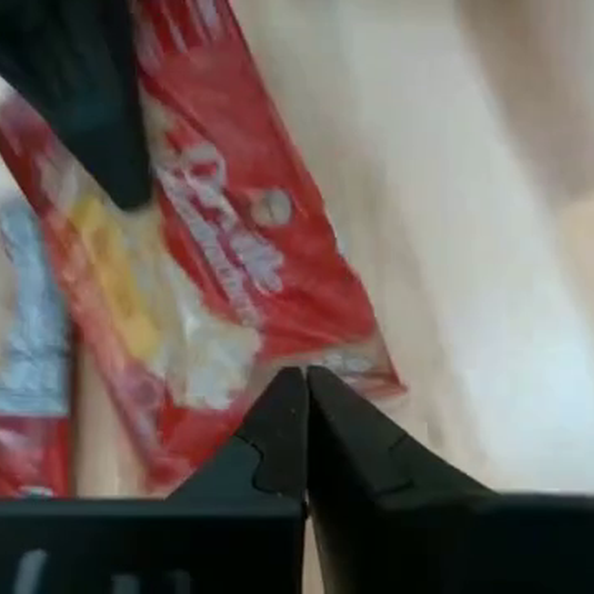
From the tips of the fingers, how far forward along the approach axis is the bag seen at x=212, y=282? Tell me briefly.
Close to 7.5 centimetres.
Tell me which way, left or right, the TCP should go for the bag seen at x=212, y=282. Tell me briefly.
I'm going with left.
